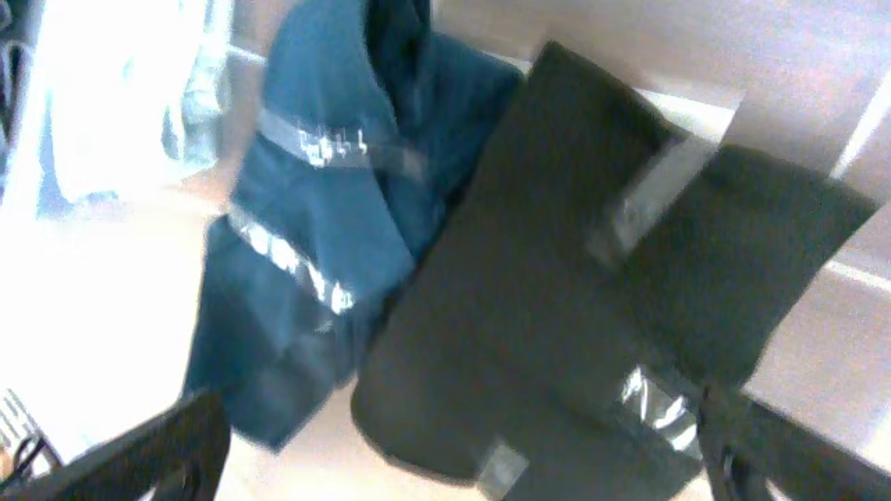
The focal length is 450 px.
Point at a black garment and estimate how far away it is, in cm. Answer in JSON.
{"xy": [524, 329], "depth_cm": 17.2}
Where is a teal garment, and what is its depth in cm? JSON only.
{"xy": [369, 75], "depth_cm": 17.5}
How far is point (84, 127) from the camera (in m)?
0.361
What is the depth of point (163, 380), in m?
0.384
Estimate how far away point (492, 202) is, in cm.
18.4
